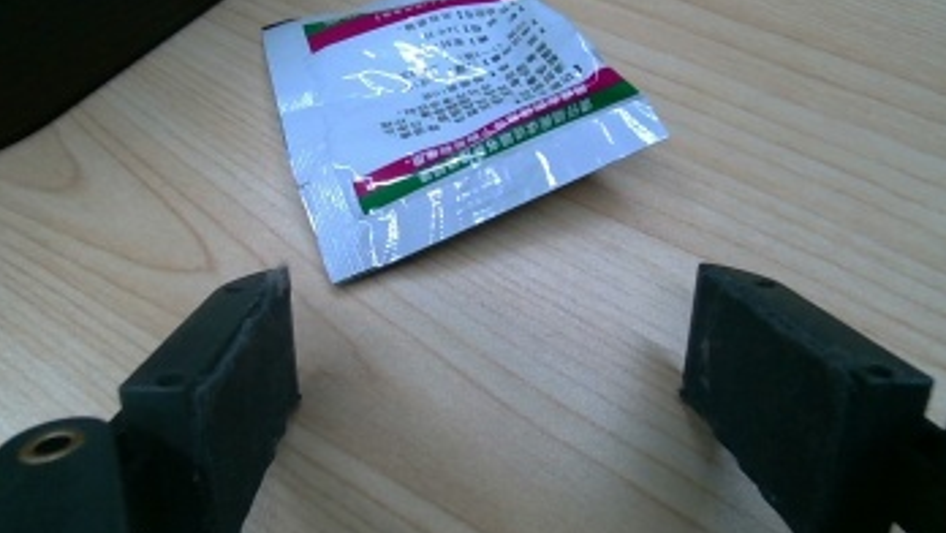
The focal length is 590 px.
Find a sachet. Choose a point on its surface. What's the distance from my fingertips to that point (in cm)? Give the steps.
Where the fingertips would meet: at (488, 295), depth ≈ 11.2 cm
Sachet: at (452, 99), depth ≈ 12.5 cm
Forward = object depth - fingertip depth = 12.5 - 11.2 = 1.3 cm
Right of the fingertips ≈ -0.7 cm
Down from the fingertips ≈ -4.1 cm
Total distance = √(forward² + right² + down²) = √(1.3² + (-0.7)² + (-4.1)²) = 4.4 cm
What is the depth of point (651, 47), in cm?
14.9
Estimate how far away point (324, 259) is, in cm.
11.4
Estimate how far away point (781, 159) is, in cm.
13.1
